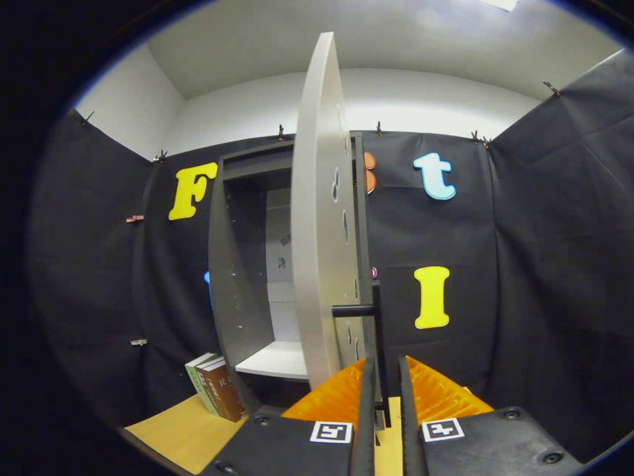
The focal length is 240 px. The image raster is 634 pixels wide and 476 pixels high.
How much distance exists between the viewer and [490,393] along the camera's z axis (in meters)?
0.733

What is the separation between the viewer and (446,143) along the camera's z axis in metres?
1.026

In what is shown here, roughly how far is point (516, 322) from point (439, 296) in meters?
0.387

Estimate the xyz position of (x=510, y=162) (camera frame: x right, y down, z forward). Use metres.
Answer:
(0.829, -0.424, 0.793)

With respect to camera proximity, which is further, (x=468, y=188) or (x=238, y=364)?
(x=468, y=188)

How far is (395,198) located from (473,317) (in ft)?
2.344

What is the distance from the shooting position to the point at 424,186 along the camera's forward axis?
99.1cm

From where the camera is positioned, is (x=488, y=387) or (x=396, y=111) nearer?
(x=488, y=387)

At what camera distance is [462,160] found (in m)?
0.991

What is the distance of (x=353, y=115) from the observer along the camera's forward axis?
1.146 meters

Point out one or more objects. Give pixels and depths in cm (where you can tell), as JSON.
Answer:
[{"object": "door", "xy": [318, 223]}, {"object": "cabinet", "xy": [237, 274], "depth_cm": 66.9}, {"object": "dark bar handle", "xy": [379, 335]}, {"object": "bench", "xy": [178, 430]}, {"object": "pale shelf", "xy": [273, 361], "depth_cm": 58.5}]

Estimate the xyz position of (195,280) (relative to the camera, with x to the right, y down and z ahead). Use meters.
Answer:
(-0.576, 0.206, 1.020)

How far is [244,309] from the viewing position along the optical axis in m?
0.664

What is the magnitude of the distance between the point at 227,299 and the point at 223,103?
1.439m

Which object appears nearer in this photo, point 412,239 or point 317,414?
point 317,414

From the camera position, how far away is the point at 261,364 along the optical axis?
567mm

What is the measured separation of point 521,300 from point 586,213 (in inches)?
20.58

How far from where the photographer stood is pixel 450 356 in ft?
2.780
